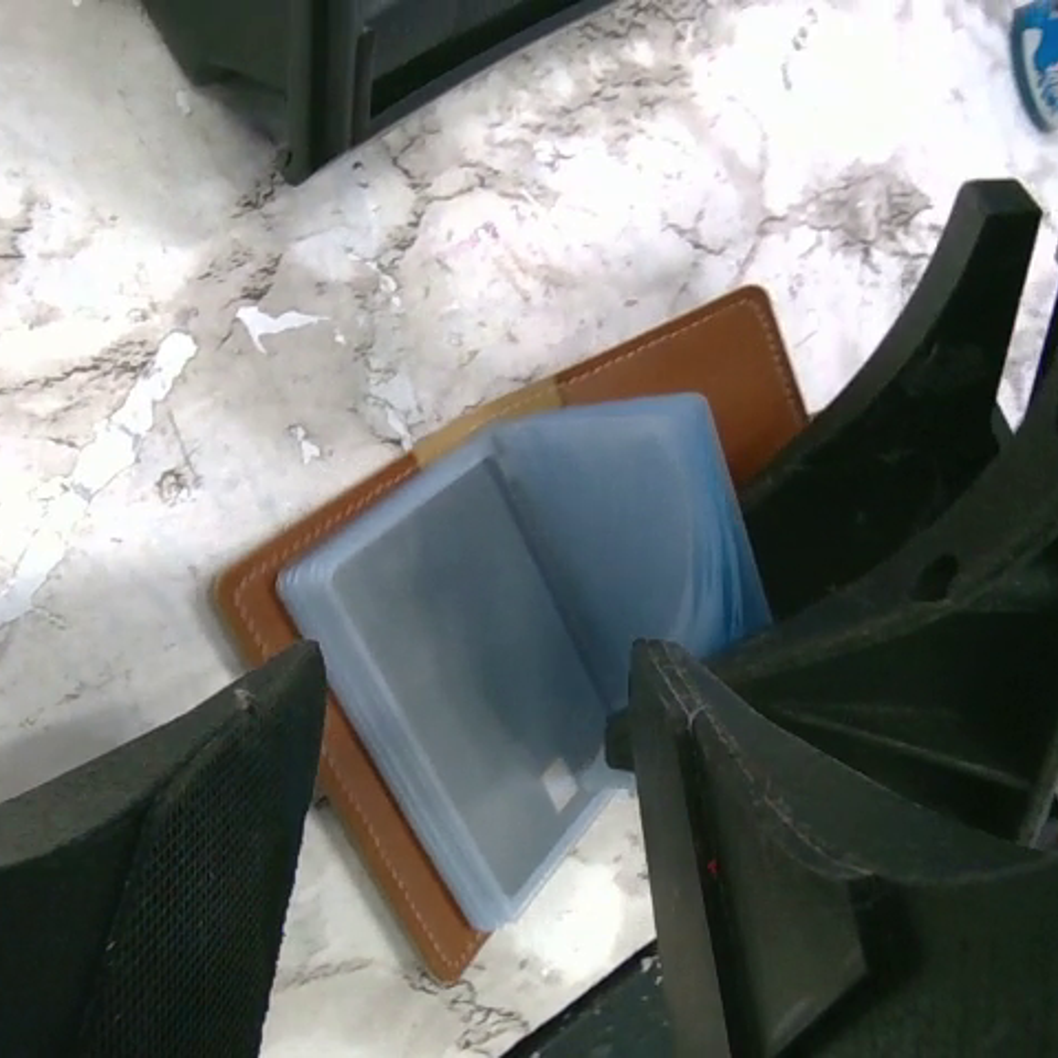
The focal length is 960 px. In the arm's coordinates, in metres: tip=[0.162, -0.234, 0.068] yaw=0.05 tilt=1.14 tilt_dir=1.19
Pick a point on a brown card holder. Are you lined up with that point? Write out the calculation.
Brown card holder: at (710, 353)
Spot straight below the gripper: (284, 653)
Offset right in the image ~ 0.088 m
Offset up in the image ~ 0.071 m
Image right, in the arm's axes = (cos(yaw), sin(yaw)) = (cos(0.05), sin(0.05)) = (0.999, 0.050)
Image up, in the arm's axes = (-sin(yaw), cos(yaw)) = (-0.050, 0.999)
Move = offset right * image right + offset up * image up = 0.088 * (0.999, 0.050) + 0.071 * (-0.050, 0.999) = (0.084, 0.075) m
Target = tip + move = (0.162, -0.234) + (0.084, 0.075) = (0.246, -0.159) m
Distance to move = sqrt(0.084**2 + 0.075**2) = 0.113 m
Lined up (within 0.02 m)? 0.113 >= 0.02, so no
